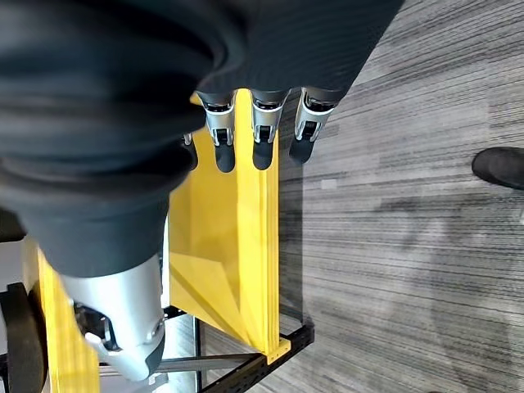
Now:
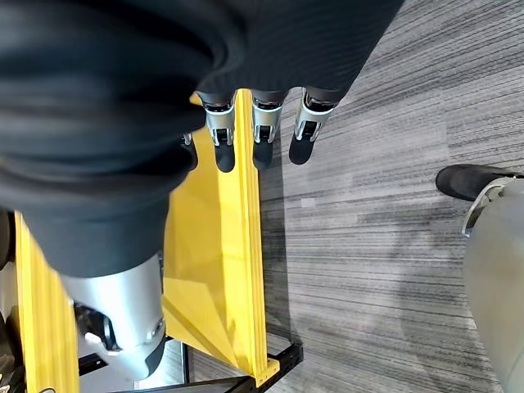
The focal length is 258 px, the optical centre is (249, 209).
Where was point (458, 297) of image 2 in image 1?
[484, 288]
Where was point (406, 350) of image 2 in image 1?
[422, 338]
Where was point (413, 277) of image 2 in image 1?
[437, 266]
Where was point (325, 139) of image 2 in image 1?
[351, 116]
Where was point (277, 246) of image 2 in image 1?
[294, 228]
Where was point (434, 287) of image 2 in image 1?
[459, 277]
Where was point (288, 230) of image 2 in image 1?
[306, 212]
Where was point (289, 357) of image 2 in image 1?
[300, 338]
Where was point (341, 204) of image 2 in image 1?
[365, 186]
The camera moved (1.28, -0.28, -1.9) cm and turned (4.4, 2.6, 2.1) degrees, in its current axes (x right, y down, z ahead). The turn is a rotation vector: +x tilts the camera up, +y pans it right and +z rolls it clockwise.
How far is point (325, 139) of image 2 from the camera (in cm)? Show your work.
In image 1: (351, 116)
Lens distortion: small
Corrected for the turn = (351, 116) rotated by (-4.4, -2.6, -2.1) degrees = (332, 136)
Disparity in x = 332 − 325 = 7 px, too small to triangulate
Depth by eye ≈ 63.3 cm
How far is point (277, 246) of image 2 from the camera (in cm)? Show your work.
In image 1: (294, 228)
Lens distortion: small
Corrected for the turn = (294, 228) rotated by (-4.4, -2.6, -2.1) degrees = (283, 246)
Disparity in x = 283 − 277 = 6 px, too small to triangulate
Depth by eye ≈ 72.3 cm
